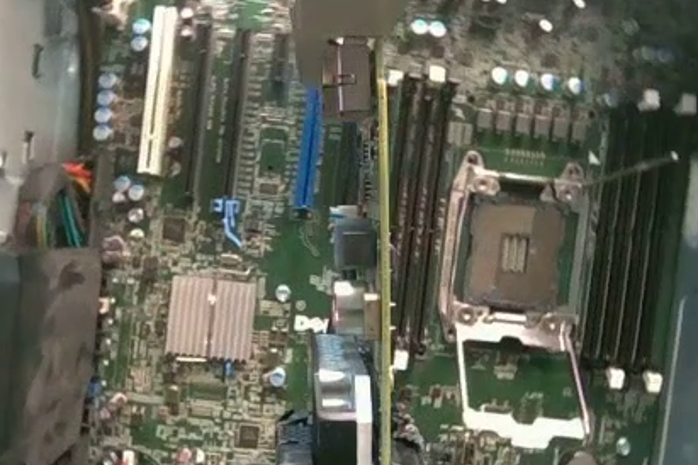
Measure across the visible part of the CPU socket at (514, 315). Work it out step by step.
True size ≈ 13.8 cm
Edges: (514, 175), (514, 443)
Size in pixels = 443 - 175 = 268 px
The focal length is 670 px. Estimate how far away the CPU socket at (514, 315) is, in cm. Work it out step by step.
Distance = focal length · true size / size in pixels = 670 · 13.8 / 268 = 34.5 cm
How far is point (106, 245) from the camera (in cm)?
34.8
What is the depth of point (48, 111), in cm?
31.3
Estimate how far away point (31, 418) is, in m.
0.266
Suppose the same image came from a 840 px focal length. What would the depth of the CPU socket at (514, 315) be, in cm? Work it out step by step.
Distance = focal length · true size / size in pixels = 840 · 13.8 / 268 = 43.3 cm
